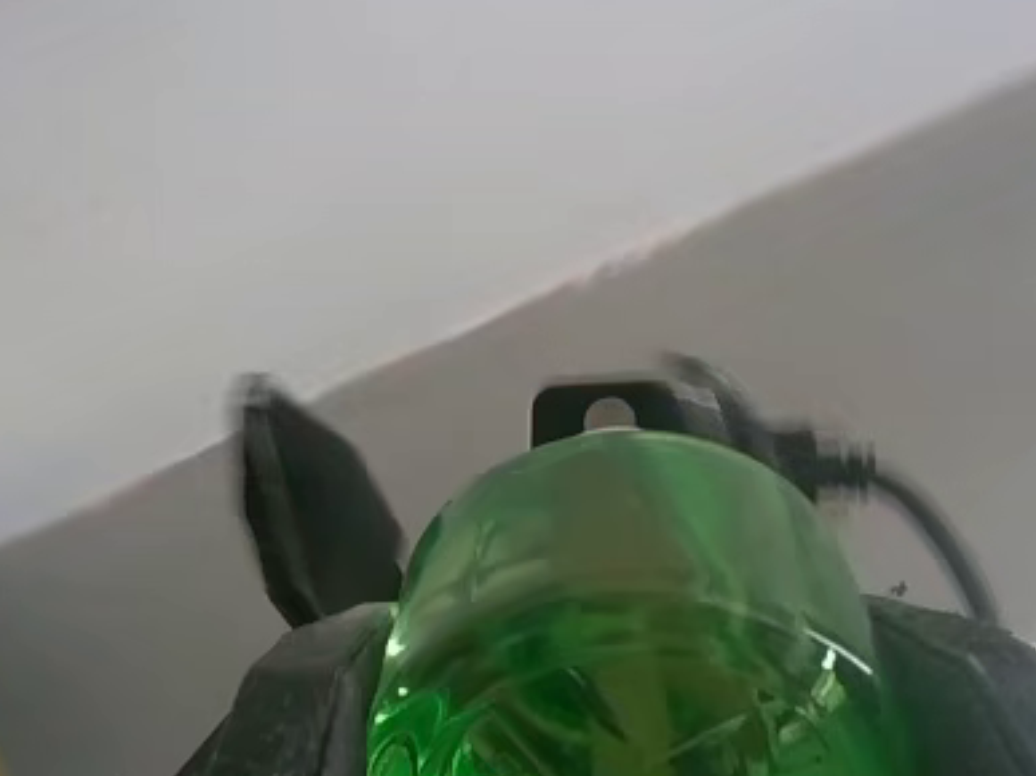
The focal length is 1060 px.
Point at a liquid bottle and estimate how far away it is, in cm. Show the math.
Pixel: (617, 691)
Edges: (373, 705), (887, 705)
Size in pixels = 887 - 373 = 514 px
Physical size: about 3.9 cm
Distance from the camera = focal length * physical size / size in pixels = 1060 * 3.9 / 514 = 8.0 cm
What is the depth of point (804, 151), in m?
0.690
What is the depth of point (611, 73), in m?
0.477
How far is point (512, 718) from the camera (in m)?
0.081
